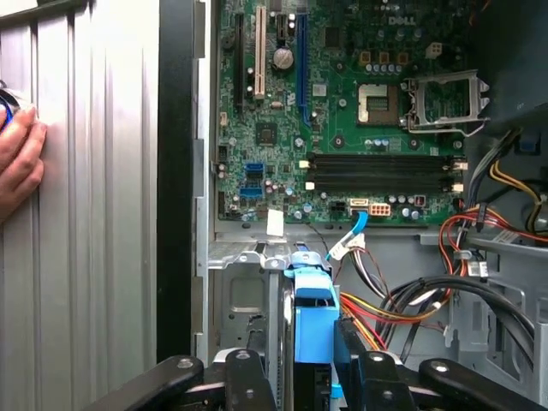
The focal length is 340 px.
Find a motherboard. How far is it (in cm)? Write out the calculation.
Location: (343, 92)
Edges: (218, 113), (477, 113)
Apparent size = 477 − 218 = 259 px
Real size ≈ 24.4 cm
Distance from the camera = focal length × real size / apparent size = 340 × 24.4 / 259 = 32.0 cm
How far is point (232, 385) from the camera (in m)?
0.093
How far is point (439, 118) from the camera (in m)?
0.327
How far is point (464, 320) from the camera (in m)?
0.296
